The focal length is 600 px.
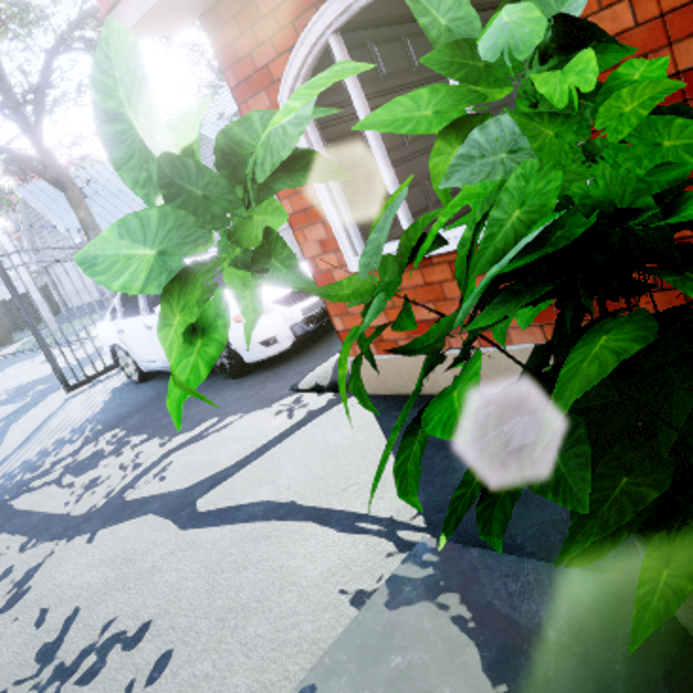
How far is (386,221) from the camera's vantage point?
1.16 metres

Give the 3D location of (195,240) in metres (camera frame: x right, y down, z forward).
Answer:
(-0.32, -0.24, 1.35)

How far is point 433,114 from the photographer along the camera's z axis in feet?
5.85

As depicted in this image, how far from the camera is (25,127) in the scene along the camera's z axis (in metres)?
17.8

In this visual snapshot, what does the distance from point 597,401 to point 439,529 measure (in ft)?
6.57

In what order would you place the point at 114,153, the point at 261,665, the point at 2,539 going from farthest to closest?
1. the point at 2,539
2. the point at 261,665
3. the point at 114,153

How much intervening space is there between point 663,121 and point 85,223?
19.9m

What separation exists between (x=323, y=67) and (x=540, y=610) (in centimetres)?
430

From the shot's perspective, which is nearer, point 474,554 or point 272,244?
point 272,244

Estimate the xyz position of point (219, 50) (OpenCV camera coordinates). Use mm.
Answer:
(-893, -2151, 4300)

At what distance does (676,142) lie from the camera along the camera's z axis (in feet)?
3.24

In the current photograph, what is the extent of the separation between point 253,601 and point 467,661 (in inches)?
55.5

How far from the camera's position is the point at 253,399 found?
6.32 metres

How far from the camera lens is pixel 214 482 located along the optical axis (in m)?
4.76

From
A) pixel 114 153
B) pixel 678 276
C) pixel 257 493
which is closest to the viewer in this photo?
pixel 678 276

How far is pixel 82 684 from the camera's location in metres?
3.18

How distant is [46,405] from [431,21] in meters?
11.0

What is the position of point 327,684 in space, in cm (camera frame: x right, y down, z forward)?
(-5, 115, 223)

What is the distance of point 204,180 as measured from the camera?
139 centimetres

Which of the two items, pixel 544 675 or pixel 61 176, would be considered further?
pixel 61 176

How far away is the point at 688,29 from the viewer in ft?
7.48

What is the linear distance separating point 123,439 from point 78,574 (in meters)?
2.79

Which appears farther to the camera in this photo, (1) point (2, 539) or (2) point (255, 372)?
(2) point (255, 372)
